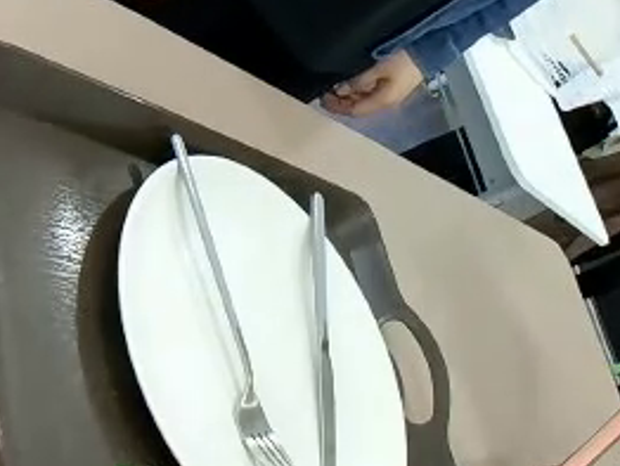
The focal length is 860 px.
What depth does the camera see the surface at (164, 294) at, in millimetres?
443 millimetres
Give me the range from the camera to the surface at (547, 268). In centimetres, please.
118.1 centimetres
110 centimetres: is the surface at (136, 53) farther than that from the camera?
no
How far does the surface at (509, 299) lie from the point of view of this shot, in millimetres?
971 millimetres
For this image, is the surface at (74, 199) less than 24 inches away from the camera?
yes
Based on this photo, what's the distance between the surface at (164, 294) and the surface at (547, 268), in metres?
0.844 metres
